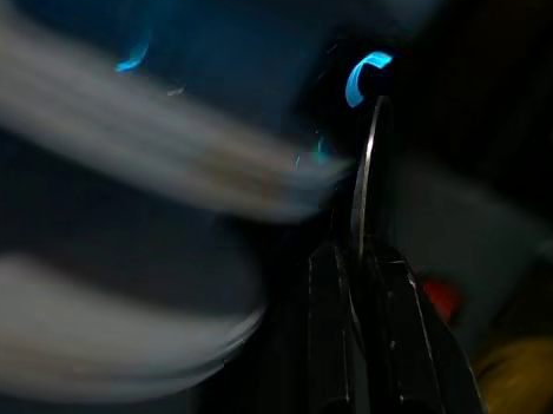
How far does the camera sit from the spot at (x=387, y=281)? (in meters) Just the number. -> 0.084
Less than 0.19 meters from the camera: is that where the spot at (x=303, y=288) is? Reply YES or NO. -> YES
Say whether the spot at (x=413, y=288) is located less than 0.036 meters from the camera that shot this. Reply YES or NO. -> NO
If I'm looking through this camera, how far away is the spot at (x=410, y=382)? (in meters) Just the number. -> 0.068
